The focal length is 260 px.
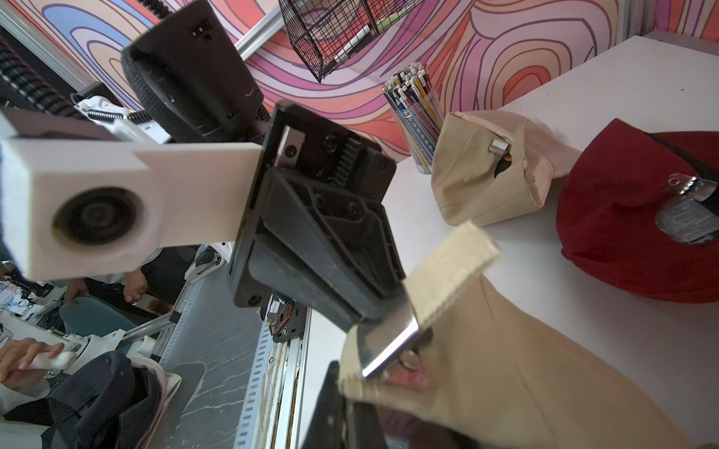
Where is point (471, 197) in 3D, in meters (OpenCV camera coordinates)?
(0.179, -0.040, 0.425)

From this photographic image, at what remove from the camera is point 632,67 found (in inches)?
18.23

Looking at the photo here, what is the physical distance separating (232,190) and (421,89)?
42.3 centimetres

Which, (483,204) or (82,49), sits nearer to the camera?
(483,204)

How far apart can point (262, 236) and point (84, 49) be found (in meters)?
0.749

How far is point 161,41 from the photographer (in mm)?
134

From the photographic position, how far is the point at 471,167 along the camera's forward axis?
0.444 meters

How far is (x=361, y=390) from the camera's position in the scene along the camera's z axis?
2.95 inches

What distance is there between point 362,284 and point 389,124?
61.1cm

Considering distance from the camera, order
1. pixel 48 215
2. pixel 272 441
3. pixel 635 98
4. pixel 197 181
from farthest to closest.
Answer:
pixel 635 98
pixel 272 441
pixel 197 181
pixel 48 215

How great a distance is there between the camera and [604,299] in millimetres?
296

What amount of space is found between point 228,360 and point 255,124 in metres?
0.519

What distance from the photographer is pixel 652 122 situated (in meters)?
0.387

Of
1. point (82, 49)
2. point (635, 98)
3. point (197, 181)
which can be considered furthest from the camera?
point (82, 49)

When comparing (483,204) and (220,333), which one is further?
(220,333)

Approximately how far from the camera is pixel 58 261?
0.235 feet

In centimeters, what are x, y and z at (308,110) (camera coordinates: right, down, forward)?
(-2.6, -5.2, 12.6)

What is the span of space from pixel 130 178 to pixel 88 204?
0.044 feet

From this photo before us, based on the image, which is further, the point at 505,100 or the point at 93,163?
the point at 505,100

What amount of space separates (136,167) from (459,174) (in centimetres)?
44.4

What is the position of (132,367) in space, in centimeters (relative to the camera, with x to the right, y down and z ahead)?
(-46.9, 27.6, 50.9)

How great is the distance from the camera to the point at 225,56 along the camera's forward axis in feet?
0.511

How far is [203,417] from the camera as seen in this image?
468mm
